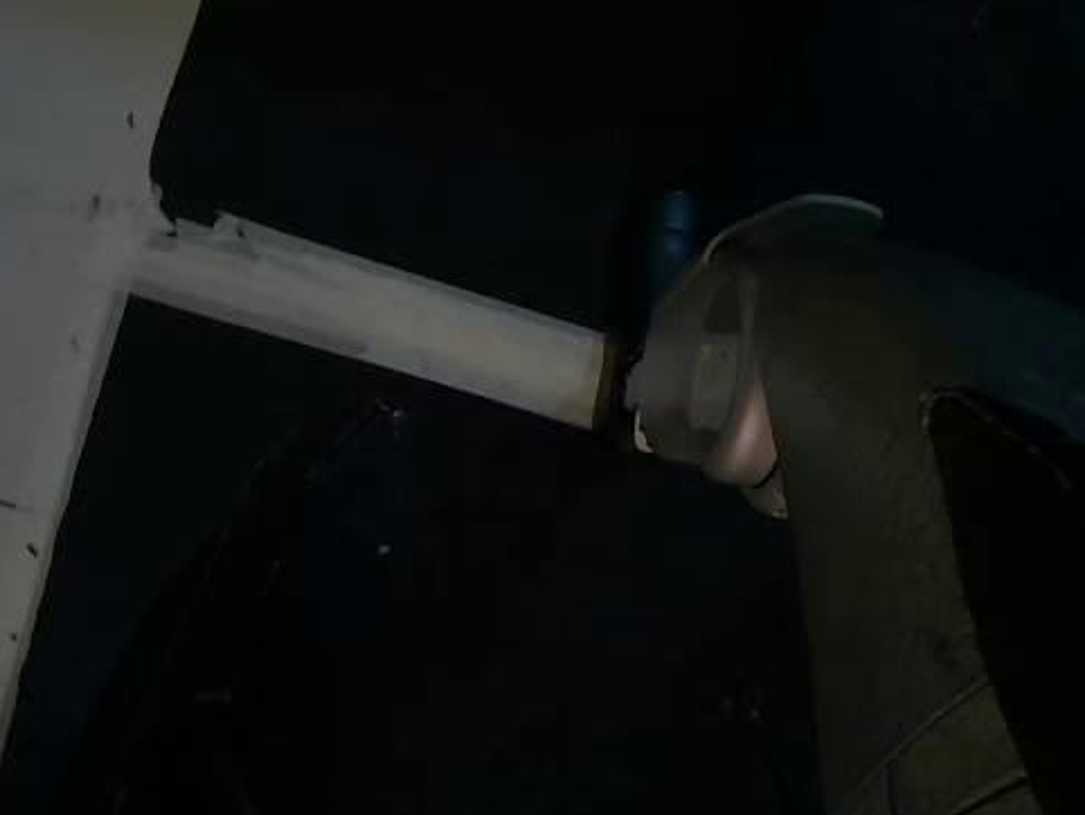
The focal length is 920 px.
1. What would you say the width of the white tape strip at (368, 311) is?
approximately 0.069m
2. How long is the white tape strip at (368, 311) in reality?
approximately 0.329m
